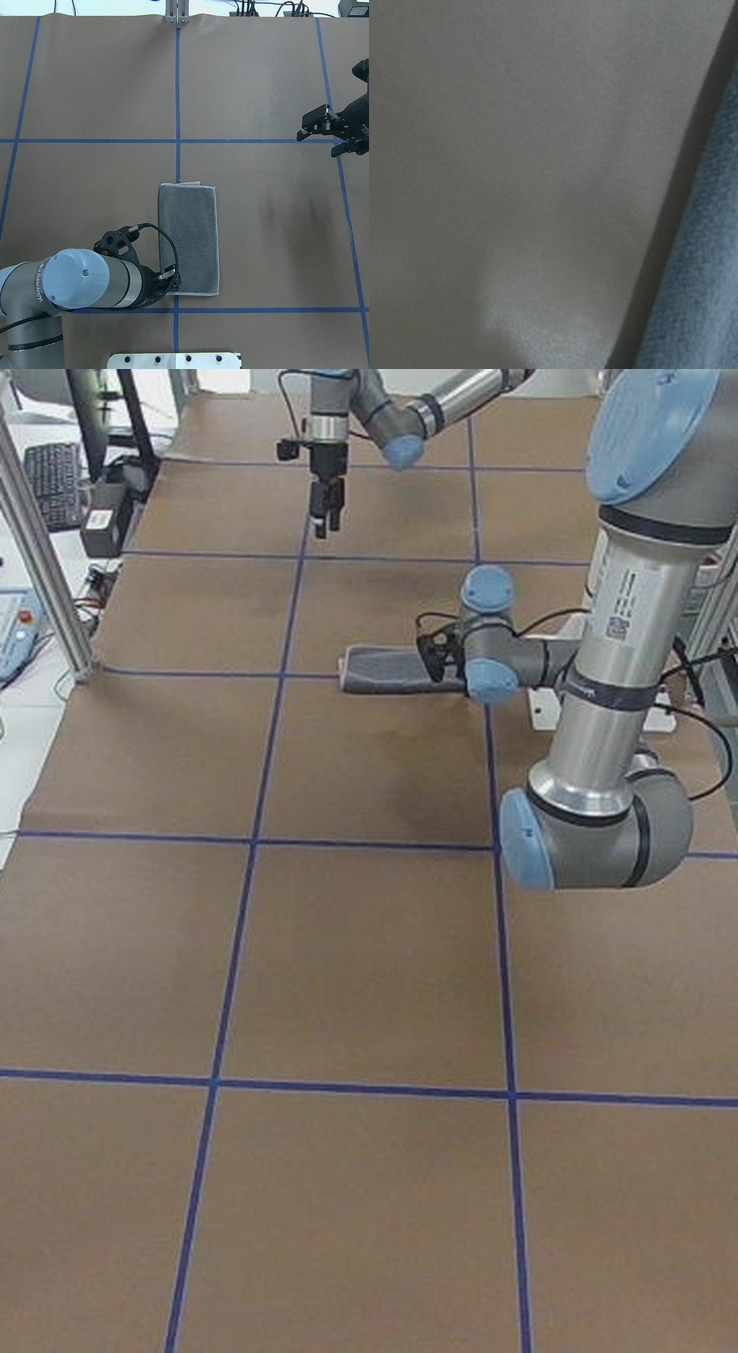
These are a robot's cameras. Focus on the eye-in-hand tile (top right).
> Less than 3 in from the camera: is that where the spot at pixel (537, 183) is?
no
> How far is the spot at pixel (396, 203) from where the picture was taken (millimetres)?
128 mm
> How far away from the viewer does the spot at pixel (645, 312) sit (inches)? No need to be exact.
6 in
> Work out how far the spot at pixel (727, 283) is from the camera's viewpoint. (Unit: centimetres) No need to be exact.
15 cm
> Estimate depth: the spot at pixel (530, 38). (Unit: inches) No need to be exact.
5 in
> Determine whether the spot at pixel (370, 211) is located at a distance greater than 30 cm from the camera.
no
